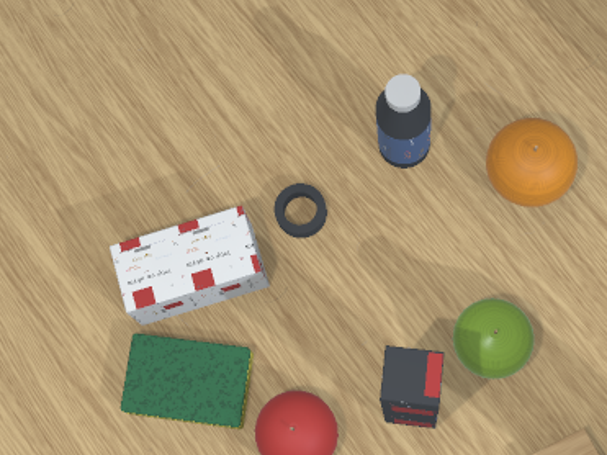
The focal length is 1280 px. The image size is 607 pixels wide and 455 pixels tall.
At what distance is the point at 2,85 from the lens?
128.6cm

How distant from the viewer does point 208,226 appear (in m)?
1.157

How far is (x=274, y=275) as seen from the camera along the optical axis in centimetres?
121.6

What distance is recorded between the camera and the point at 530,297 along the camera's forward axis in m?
1.192

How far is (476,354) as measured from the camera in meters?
1.125

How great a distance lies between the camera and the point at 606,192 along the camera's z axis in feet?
3.966

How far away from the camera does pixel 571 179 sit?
1.163 meters

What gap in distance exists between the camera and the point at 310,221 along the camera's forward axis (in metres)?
1.206

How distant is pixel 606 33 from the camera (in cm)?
124.5
